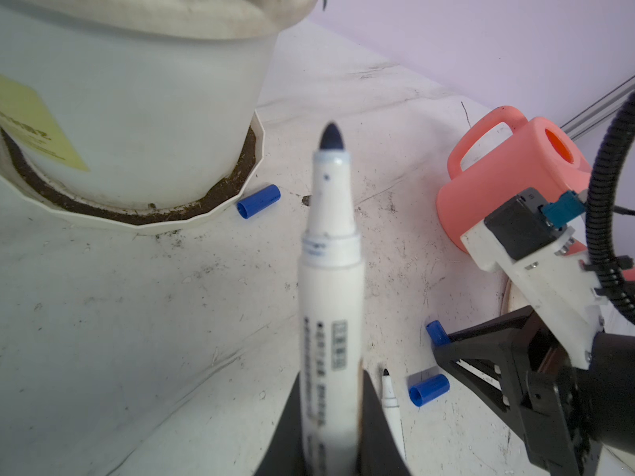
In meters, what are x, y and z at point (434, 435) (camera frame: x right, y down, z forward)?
(0.092, 0.145, 0.206)

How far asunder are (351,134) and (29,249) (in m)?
0.271

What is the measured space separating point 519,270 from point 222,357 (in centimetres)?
18.7

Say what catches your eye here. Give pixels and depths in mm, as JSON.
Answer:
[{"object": "plant pot", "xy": [125, 102], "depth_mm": 107}]

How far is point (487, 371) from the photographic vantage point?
206 mm

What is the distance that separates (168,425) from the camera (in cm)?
15.0

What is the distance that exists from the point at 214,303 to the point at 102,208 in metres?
0.088

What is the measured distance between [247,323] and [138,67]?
0.466 ft

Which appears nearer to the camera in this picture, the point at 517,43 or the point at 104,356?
the point at 104,356

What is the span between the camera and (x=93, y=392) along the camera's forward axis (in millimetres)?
145

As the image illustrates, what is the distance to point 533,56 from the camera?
0.424 metres

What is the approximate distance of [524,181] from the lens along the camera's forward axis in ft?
0.779

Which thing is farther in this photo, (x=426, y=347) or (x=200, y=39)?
(x=426, y=347)

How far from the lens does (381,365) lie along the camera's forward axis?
21.2 cm

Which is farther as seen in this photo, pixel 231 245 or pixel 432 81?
pixel 432 81

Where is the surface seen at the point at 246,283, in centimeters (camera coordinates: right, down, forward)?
(-5.0, 3.0, 19.5)

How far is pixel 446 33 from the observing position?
1.258 feet

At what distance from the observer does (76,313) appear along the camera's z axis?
0.154 meters
